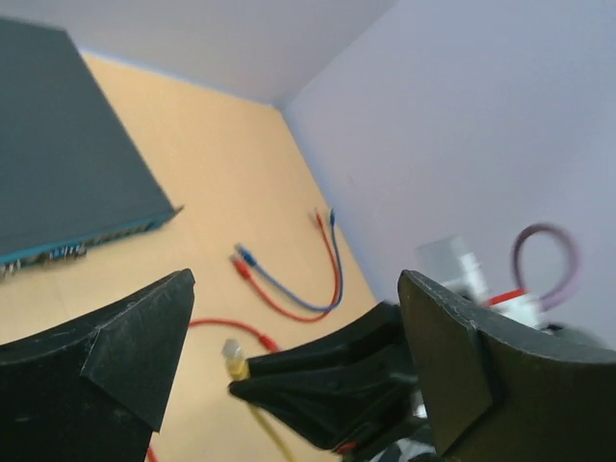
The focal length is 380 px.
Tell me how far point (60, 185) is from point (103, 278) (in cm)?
10.9

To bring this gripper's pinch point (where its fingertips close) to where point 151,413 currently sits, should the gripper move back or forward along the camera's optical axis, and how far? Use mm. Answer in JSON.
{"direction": "back", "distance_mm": 38}

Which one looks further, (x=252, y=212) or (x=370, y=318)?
(x=252, y=212)

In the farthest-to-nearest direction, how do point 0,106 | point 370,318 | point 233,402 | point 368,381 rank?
point 233,402 → point 0,106 → point 370,318 → point 368,381

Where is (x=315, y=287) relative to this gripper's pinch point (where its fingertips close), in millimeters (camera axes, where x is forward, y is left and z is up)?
(551, -14, -78)

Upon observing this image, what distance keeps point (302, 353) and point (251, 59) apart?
2.155 ft

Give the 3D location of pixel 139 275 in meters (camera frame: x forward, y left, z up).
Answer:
(0.454, 0.208, -0.048)

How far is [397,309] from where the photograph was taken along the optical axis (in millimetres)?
242

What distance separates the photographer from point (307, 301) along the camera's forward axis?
26.21 inches

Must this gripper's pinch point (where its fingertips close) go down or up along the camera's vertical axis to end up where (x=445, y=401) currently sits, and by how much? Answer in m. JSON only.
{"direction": "down", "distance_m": 0.030}

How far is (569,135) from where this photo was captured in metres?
0.637

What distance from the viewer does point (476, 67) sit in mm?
706

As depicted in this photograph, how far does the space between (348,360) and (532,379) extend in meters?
0.195

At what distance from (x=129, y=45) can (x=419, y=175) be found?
0.574m

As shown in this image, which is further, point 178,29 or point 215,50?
point 215,50

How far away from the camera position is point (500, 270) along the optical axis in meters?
0.714

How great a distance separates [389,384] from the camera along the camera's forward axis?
0.208 metres

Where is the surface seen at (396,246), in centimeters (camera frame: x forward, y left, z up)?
(82.2, -18.6, -2.3)

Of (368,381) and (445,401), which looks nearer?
(445,401)

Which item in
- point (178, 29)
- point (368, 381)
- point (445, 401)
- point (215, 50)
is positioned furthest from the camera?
point (215, 50)

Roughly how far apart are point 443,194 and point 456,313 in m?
0.708

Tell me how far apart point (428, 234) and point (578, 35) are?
419mm

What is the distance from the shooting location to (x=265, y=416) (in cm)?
48.9

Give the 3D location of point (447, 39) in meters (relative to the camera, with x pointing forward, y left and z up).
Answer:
(0.730, -0.267, 0.384)

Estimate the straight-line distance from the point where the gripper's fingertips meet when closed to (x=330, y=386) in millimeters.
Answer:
112

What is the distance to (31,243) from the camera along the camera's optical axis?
1.124 ft

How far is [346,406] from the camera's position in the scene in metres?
0.233
